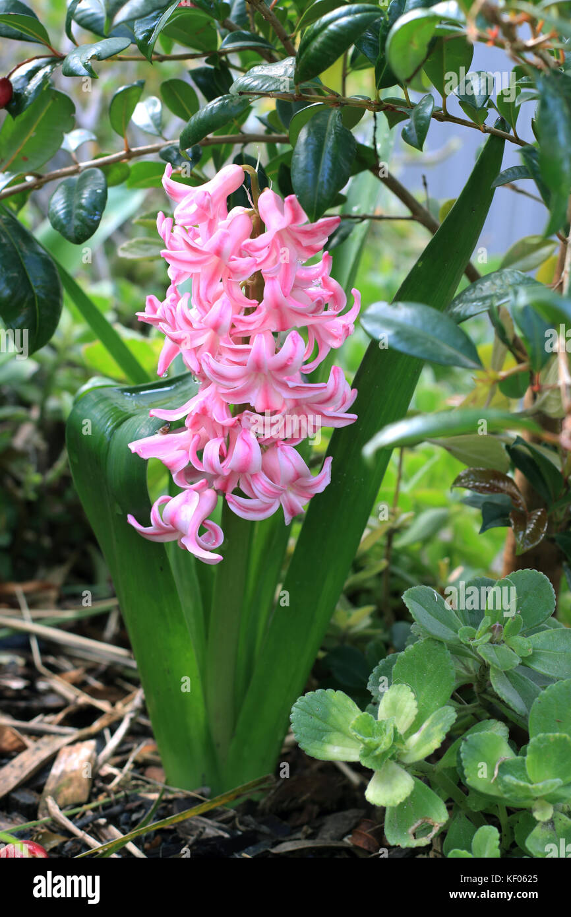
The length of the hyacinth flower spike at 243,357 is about 0.13 m.
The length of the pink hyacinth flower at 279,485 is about 0.04 m.
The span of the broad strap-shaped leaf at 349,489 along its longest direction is 0.26 m.
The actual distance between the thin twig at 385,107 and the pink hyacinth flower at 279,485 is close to 0.13 m.
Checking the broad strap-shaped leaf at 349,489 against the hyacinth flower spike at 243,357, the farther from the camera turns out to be the broad strap-shaped leaf.
